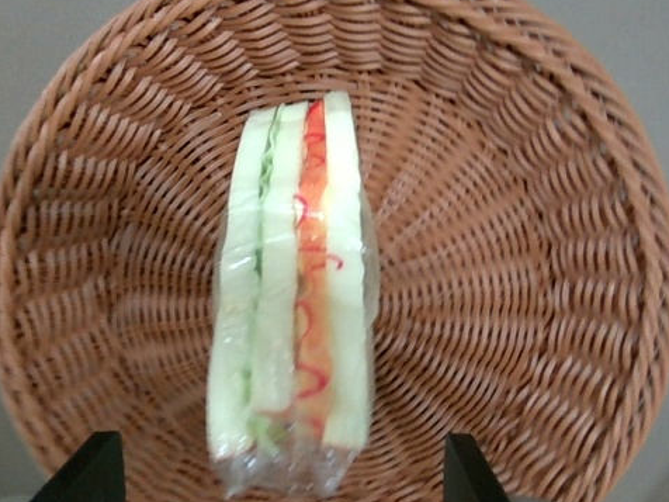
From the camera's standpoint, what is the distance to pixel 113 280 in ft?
0.881

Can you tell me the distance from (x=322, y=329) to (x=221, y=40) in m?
0.131

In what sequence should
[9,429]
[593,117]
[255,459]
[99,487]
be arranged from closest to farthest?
[99,487] → [255,459] → [593,117] → [9,429]

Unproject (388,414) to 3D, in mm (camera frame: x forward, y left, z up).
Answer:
(278, -28, -84)

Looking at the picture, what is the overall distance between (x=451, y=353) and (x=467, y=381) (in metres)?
0.017

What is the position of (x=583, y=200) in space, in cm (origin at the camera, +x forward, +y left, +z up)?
(23.7, -10.8, 2.2)

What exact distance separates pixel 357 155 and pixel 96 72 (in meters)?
0.105

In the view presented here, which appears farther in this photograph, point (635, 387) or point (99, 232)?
point (99, 232)

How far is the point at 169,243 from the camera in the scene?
10.38 inches

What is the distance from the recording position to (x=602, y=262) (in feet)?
0.777

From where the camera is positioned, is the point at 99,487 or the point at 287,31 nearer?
the point at 99,487

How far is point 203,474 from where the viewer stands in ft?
0.915

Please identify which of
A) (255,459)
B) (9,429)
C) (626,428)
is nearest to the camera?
(255,459)

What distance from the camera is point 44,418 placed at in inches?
9.38

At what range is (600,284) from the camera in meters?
0.241

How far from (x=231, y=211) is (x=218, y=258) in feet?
0.060

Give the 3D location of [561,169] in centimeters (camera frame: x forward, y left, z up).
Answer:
(23.7, -9.8, 3.5)

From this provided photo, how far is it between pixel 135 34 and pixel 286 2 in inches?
2.30

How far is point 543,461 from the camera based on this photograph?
9.87 inches

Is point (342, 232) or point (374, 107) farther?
point (374, 107)

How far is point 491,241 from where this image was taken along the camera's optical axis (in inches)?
10.21

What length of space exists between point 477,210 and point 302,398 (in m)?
0.141

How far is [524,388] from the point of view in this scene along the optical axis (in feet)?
0.890
